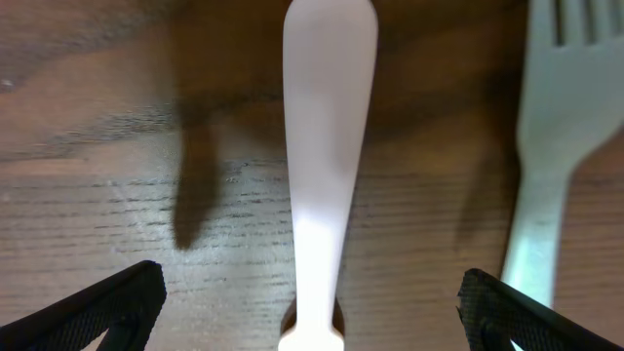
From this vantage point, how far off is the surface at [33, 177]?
0.096 m
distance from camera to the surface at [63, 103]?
0.086 m
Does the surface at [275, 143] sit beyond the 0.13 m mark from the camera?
no
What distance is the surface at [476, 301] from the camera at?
0.087 m
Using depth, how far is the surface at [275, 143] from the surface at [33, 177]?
0.075 m
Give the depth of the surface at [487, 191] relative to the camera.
0.098 m
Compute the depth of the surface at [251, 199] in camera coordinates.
0.099 m
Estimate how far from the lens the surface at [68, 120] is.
0.088 m
